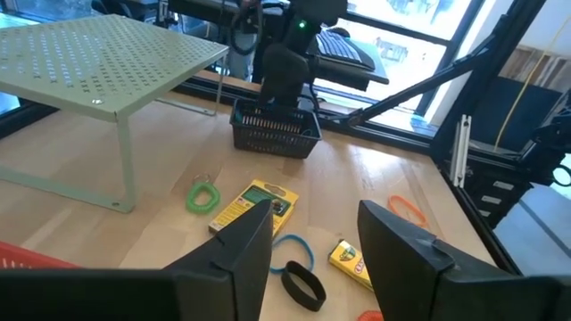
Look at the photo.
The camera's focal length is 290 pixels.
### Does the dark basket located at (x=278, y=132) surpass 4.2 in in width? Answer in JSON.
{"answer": true}

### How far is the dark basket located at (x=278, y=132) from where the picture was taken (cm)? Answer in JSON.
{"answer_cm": 47.1}

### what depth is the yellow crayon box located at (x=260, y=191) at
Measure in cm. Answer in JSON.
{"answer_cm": 40.3}

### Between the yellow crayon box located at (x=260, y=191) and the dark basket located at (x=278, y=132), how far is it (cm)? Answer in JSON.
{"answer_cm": 11.4}

